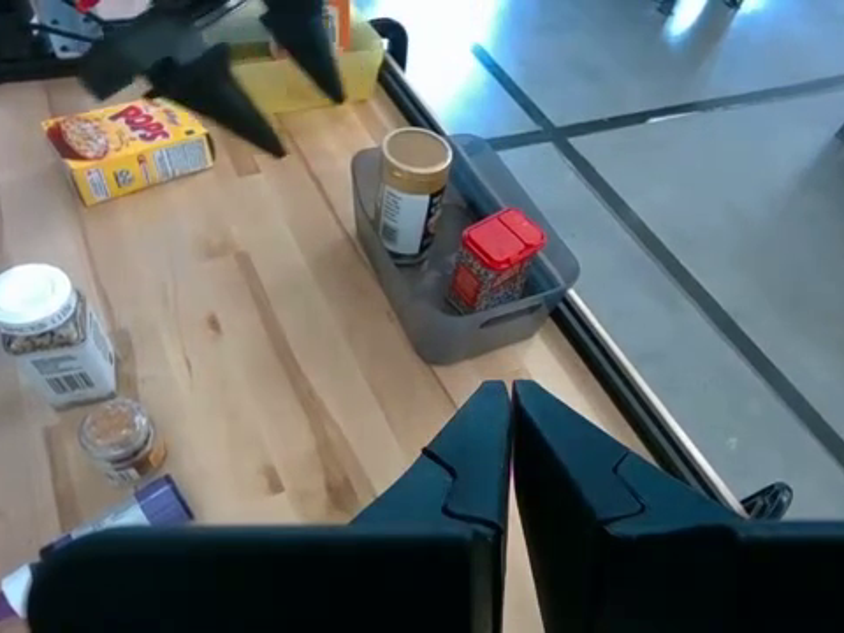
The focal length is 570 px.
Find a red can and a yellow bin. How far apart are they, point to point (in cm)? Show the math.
Red can: at (502, 240), depth ≈ 46.6 cm
Yellow bin: at (271, 78), depth ≈ 59.4 cm
Offset in the image plane ≈ 29.7 cm
Depth offset = 59.4 - 46.6 = 12.8 cm
Straight-line distance = sqrt(offset in the image plane^2 + depth offset^2) = sqrt(29.7^2 + 12.8^2) = 32.3 cm
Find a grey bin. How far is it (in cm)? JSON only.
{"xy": [452, 336], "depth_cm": 44.8}
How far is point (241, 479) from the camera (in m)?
0.398
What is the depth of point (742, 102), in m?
2.698
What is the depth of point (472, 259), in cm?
46.5
